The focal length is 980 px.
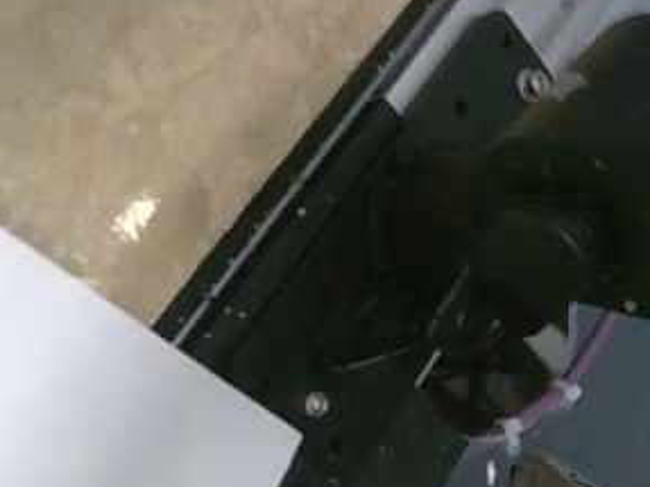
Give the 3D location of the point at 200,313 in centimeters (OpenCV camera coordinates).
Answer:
(-4.4, 2.5, 34.0)

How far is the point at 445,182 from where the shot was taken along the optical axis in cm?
34.2

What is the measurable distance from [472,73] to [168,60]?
0.136 meters

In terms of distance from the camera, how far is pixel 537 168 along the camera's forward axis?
0.280m

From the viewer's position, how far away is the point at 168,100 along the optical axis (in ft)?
1.100

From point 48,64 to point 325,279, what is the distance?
12.4 centimetres

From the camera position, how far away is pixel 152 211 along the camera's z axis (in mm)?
330

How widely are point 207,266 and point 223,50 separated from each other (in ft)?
0.251

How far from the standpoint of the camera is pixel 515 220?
0.278 meters

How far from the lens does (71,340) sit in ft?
1.014

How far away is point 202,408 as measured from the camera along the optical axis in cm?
33.5

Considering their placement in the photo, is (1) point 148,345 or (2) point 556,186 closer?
(2) point 556,186

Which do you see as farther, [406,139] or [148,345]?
[406,139]

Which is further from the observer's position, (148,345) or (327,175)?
(327,175)

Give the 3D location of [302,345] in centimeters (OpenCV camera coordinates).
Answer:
(-0.9, 3.8, 35.7)

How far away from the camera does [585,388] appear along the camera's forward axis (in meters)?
0.447

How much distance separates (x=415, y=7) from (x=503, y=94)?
53 millimetres

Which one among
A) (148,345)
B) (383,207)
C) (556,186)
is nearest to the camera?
(556,186)

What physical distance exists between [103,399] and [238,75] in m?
0.124

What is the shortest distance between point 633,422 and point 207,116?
0.260 metres

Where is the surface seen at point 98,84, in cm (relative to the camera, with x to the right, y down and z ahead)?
(-7.5, -5.2, 32.1)

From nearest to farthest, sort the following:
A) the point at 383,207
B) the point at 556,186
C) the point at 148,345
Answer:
the point at 556,186
the point at 148,345
the point at 383,207

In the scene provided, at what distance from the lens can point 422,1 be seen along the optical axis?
405 mm
